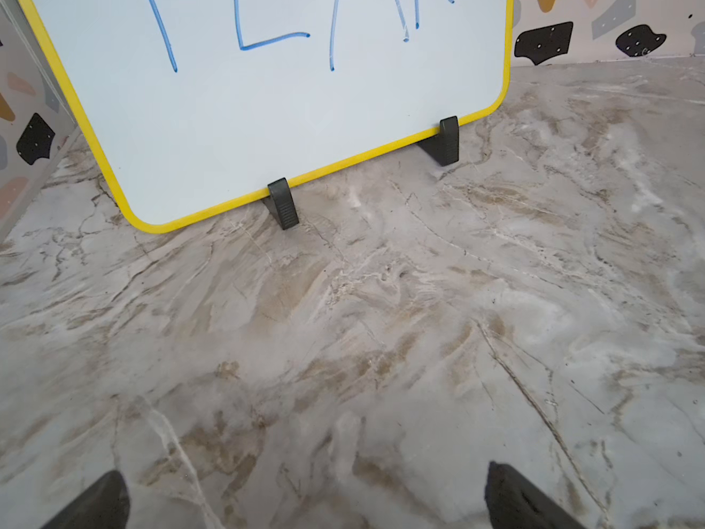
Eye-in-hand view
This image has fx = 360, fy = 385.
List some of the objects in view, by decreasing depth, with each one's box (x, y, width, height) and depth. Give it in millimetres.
black plastic stand: [417, 116, 42, 50], 273 mm
black plastic stand: [262, 178, 37, 52], 242 mm

